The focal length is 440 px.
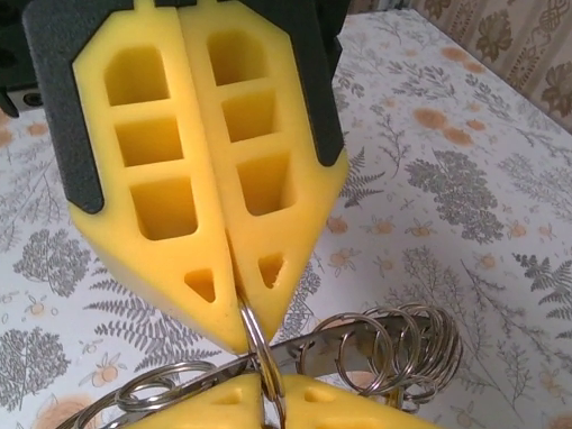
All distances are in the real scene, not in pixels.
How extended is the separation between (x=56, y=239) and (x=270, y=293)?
345 mm

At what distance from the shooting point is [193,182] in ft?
0.252

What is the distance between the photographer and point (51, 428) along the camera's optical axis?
0.266 m

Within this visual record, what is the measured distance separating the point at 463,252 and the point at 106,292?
310 mm

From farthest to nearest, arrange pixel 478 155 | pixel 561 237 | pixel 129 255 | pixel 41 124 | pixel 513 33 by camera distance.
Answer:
pixel 513 33
pixel 478 155
pixel 41 124
pixel 561 237
pixel 129 255

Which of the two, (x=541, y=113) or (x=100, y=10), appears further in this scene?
(x=541, y=113)

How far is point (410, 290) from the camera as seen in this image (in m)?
0.367

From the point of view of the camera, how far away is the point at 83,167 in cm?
7.4

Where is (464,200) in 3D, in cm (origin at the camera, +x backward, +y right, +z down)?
(-44.8, 17.9, -1.4)

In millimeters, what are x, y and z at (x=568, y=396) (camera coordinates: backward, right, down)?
(-319, 204, 132)

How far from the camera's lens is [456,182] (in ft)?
1.527

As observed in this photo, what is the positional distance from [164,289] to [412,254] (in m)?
0.347

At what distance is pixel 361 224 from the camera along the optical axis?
0.412 meters

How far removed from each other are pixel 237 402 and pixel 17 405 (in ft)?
0.902

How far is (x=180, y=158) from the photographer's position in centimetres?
8.5

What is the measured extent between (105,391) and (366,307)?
0.203 meters

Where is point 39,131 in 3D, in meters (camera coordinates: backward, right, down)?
(-0.456, -0.262, -0.088)

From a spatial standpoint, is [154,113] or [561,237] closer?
[154,113]

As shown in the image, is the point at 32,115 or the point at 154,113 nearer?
the point at 154,113

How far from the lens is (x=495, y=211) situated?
1.450 feet

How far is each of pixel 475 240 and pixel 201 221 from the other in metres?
0.386

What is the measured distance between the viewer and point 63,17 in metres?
0.076

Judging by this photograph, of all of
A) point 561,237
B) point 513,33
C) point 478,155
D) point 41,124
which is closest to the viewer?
point 561,237
